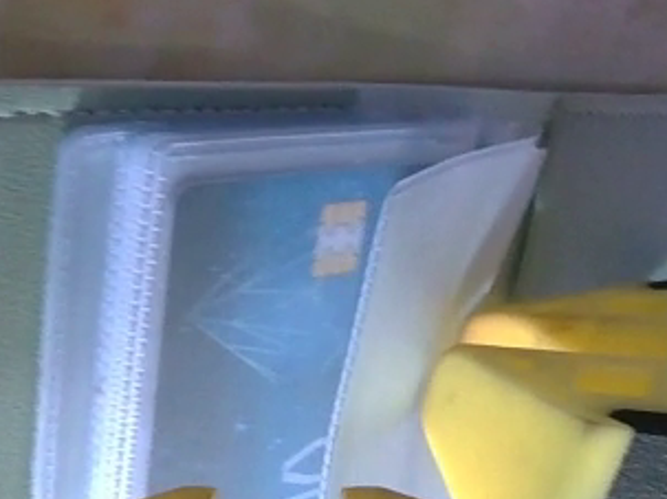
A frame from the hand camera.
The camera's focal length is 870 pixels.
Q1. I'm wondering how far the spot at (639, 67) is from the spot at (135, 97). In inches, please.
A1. 4.3 inches.

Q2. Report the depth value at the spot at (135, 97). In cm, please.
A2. 10.5 centimetres.

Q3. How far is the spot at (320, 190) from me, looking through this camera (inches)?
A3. 4.5 inches.

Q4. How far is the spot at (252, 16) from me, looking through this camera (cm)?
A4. 11.4 centimetres.

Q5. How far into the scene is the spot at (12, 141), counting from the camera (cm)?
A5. 9.9 centimetres.

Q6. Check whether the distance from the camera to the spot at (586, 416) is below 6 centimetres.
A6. No.

